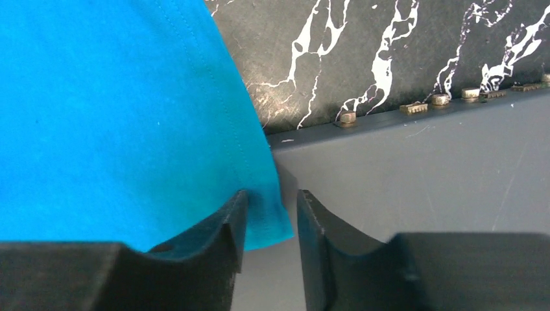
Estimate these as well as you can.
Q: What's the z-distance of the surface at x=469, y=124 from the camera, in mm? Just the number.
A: 172
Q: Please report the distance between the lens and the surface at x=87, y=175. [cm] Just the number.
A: 15.6
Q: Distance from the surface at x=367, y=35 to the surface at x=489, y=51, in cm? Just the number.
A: 10.1
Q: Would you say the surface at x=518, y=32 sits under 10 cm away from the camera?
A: No.
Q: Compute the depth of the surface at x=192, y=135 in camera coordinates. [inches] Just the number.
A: 6.1
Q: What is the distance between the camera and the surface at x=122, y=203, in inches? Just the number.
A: 6.2
